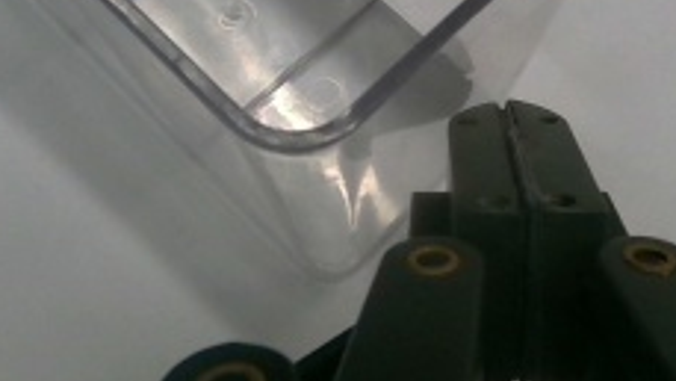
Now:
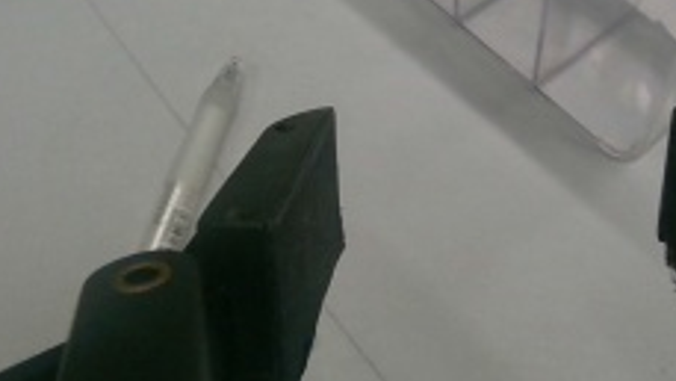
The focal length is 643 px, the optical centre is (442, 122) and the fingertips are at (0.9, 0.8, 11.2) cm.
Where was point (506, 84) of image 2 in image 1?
[155, 147]
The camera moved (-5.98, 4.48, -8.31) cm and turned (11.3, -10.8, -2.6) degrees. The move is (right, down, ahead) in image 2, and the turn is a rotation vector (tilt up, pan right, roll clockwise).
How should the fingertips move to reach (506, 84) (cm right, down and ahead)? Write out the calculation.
Same point in image 1: (155, 147)
Lens distortion: small
With the camera's turn undone = (155, 147) rotated by (-11.3, 10.8, 2.6) degrees = (282, 261)
Disparity in x = 282 - 506 = -224 px
Pixels from centre = 282 - 442 = -160 px
Depth = (focal length × move right - pixels from centre × move ahead) / disparity = (643 × (-5.98) - (-160) × (-8.31)) / (-224) = (-3845.14 - 1329.6) / (-224) = -5174.74 / (-224) = 23.1 cm
Right of the camera = (x - centre x) × depth / focal length = (506 - 442) × 23.1 / 643 = 2.3 cm
Down from the camera = (y - centre y) × depth / focal length = (84 - 122) × 23.1 / 643 = -1.4 cm
Offset = (right, down, depth) - fingertips = (2.3, -1.4, 23.1) - (0.9, 0.8, 11.2) = (1.4, -2.2, 11.9) cm
Between the fingers? no
